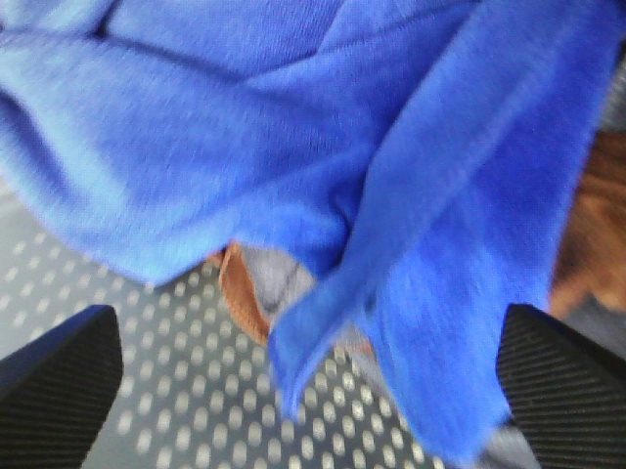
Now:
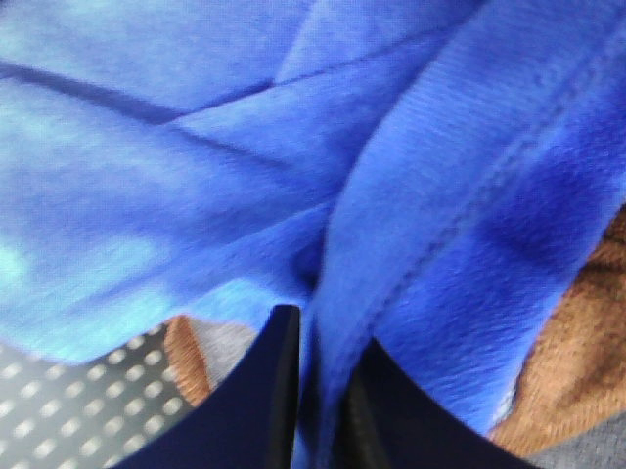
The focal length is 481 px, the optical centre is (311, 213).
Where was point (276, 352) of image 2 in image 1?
on the gripper
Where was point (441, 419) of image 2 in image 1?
on the gripper
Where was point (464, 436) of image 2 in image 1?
on the gripper
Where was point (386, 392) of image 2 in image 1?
on the gripper
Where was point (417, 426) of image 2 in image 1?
on the gripper
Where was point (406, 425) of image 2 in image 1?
on the gripper
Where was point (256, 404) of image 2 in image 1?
on the gripper
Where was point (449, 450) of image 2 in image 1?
on the gripper
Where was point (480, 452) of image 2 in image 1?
on the gripper
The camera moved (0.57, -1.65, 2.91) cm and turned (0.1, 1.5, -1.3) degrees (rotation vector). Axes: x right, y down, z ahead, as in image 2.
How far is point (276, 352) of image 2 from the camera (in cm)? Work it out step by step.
Same point in image 1: it moves with the camera, so can't triangulate
Depth by eye ≈ 9.2 cm
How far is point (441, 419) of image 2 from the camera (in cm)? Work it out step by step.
Same point in image 1: it moves with the camera, so can't triangulate
Depth by eye ≈ 7.2 cm
